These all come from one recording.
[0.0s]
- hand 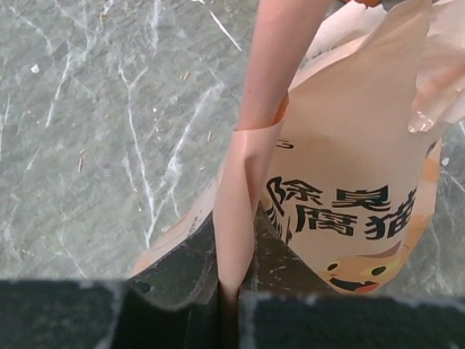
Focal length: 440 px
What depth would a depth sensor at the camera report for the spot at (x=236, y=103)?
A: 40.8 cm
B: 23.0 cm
A: 40.8 cm
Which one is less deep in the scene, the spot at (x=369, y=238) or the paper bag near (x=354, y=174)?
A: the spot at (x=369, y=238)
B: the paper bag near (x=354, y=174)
B: the paper bag near (x=354, y=174)
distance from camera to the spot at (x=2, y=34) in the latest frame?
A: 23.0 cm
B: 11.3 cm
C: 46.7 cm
C: 46.7 cm
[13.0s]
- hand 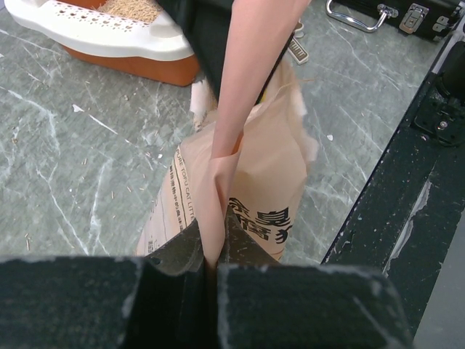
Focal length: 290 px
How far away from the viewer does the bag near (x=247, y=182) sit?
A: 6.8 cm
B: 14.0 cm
B: 14.0 cm
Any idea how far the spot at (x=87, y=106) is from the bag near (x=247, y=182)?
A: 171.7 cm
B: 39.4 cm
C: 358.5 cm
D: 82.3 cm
B: 39.4 cm
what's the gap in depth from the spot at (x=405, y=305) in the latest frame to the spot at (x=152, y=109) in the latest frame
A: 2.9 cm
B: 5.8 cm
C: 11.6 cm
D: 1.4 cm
C: 11.6 cm
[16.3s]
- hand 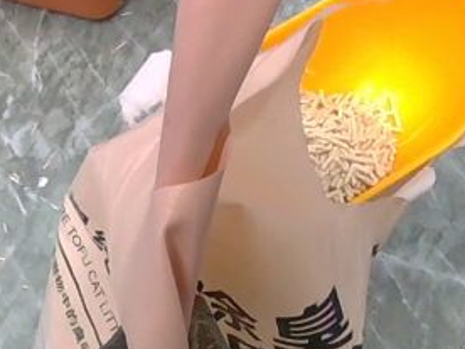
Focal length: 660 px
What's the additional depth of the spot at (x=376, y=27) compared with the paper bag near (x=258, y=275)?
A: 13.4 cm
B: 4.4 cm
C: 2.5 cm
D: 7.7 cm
D: 7.7 cm
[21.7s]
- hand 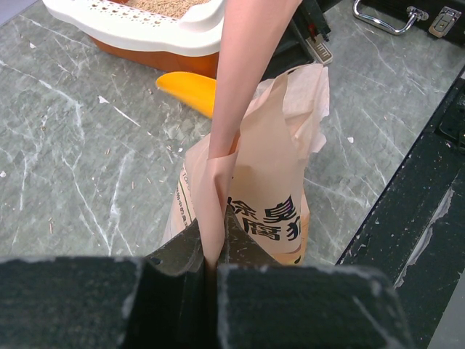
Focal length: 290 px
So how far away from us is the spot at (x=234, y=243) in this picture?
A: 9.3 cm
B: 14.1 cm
A: 9.3 cm
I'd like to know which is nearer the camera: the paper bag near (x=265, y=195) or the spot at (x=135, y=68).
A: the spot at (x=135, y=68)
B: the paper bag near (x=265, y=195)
B: the paper bag near (x=265, y=195)
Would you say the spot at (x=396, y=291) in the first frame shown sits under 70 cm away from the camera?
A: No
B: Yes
B: Yes
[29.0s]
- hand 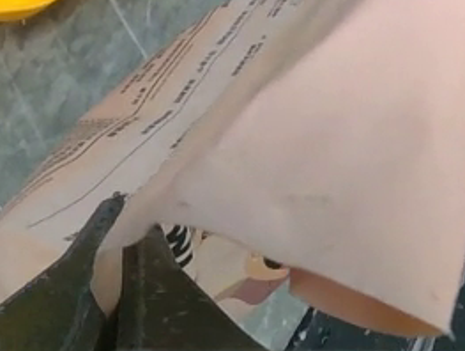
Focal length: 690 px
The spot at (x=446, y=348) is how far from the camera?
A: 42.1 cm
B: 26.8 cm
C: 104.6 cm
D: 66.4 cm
A: 42.1 cm
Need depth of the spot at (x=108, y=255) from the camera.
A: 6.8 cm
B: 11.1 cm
B: 11.1 cm
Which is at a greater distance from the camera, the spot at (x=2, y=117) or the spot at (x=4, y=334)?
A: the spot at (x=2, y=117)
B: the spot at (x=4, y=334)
A: the spot at (x=2, y=117)
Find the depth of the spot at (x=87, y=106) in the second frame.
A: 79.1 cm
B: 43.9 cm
B: 43.9 cm
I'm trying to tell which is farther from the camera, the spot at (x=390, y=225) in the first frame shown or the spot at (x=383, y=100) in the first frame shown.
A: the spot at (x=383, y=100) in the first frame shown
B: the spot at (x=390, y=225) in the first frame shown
B: the spot at (x=390, y=225) in the first frame shown
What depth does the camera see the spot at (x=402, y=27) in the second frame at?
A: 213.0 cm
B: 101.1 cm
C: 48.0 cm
C: 48.0 cm
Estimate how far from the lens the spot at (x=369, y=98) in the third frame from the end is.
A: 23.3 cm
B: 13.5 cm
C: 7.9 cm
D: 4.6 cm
A: 23.3 cm
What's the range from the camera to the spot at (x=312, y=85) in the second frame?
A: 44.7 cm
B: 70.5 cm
A: 44.7 cm
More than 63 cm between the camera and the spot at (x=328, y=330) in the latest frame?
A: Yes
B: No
B: No
